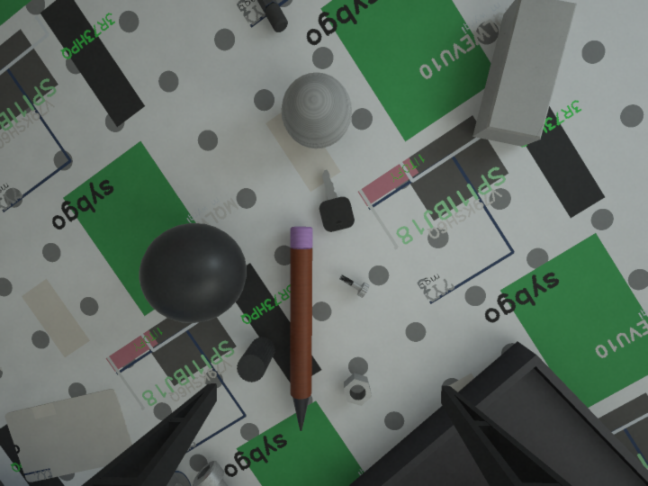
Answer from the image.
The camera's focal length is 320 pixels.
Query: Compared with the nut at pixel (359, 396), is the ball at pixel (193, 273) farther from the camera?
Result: no
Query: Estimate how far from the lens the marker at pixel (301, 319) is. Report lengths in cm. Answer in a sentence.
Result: The marker at pixel (301, 319) is at a depth of 20 centimetres.
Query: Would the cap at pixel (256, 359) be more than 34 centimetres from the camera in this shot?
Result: no
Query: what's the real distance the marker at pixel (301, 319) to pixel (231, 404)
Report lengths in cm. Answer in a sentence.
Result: Measured point to point, the marker at pixel (301, 319) and pixel (231, 404) are 8 centimetres apart.
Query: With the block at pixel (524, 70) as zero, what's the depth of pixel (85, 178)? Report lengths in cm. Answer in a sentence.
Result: The front-to-back separation from the block at pixel (524, 70) back to pixel (85, 178) is 4 centimetres.
